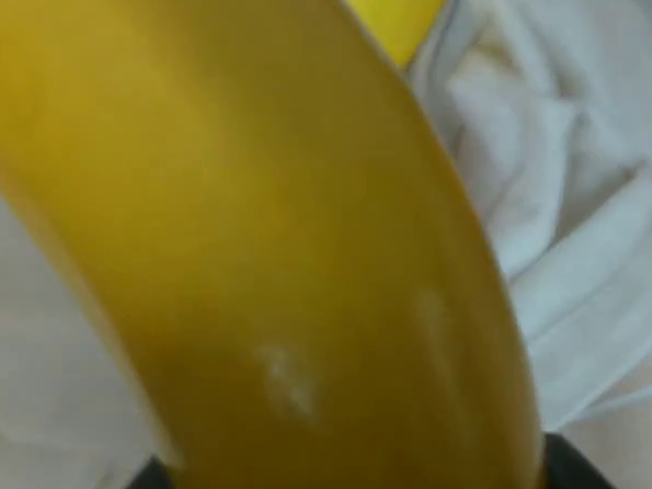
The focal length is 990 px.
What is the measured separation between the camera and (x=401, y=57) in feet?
0.927

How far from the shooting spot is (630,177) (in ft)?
0.902

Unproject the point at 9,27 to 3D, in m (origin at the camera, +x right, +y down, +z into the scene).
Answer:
(-0.022, -0.015, 0.070)

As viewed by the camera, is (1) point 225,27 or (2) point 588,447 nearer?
(1) point 225,27

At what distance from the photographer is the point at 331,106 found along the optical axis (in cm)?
7.2

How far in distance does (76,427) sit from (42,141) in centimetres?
21.2

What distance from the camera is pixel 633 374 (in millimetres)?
317

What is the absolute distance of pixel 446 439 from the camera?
0.073 metres

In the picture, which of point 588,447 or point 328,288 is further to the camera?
point 588,447

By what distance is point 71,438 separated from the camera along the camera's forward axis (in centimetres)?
26.6

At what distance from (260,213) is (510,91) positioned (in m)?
0.220

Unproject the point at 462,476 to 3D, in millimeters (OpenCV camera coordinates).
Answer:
(10, 17, 74)

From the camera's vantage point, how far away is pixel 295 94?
7.1 cm

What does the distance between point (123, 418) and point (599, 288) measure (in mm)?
137

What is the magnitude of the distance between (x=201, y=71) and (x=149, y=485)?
1.89 inches

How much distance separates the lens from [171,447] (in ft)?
0.261

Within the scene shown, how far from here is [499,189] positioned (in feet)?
0.971

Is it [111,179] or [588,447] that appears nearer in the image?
[111,179]

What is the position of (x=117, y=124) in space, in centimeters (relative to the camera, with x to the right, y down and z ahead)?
(-1.5, -0.8, 7.0)

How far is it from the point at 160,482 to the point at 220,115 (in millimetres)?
45
